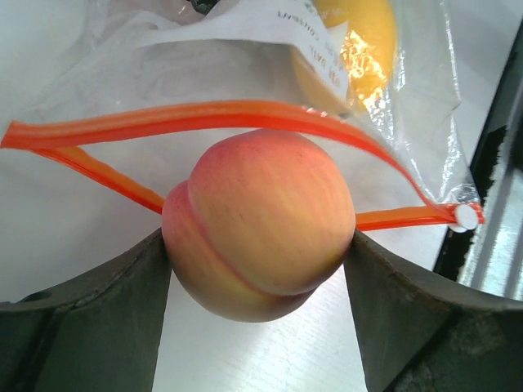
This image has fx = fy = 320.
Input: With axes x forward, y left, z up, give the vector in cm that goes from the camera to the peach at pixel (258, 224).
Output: (10.4, 0.2, -0.9)
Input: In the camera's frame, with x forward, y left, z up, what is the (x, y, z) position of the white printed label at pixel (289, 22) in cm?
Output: (14.6, -1.2, 8.0)
